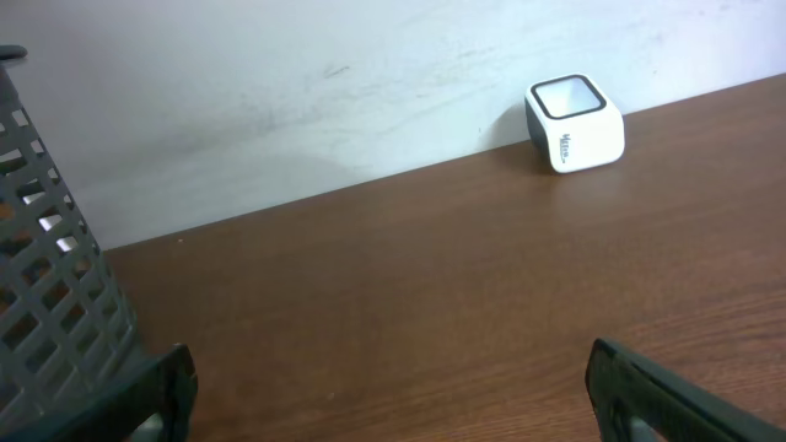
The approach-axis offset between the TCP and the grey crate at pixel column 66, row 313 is 6.3 inches.
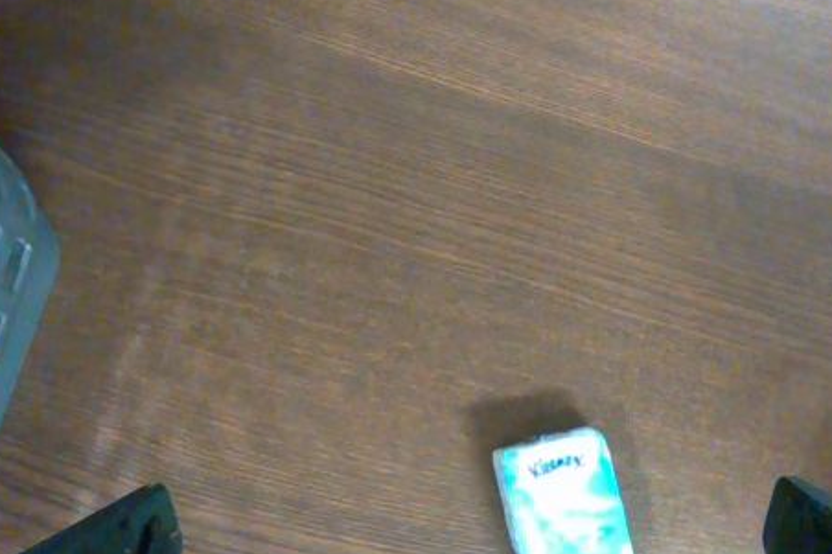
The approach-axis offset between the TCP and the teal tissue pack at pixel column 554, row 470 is 5.8 inches.
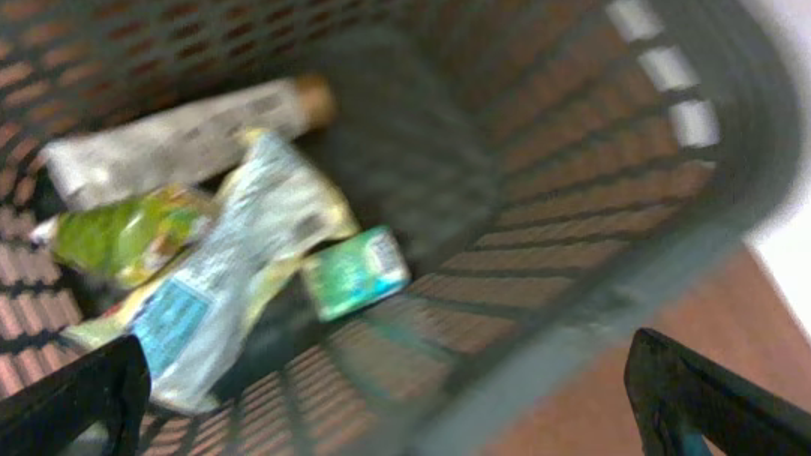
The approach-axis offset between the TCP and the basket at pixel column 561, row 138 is 11.0 inches.
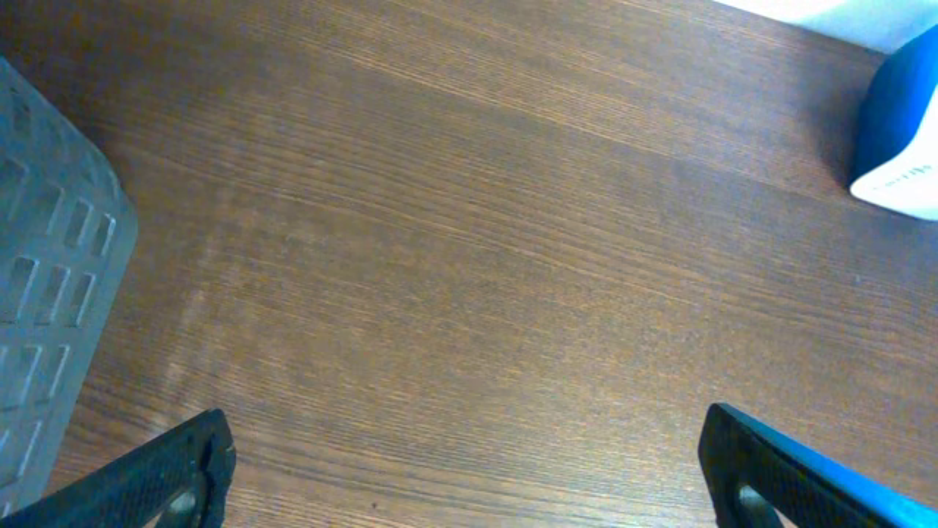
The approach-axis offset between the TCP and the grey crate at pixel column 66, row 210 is 5.1 inches.
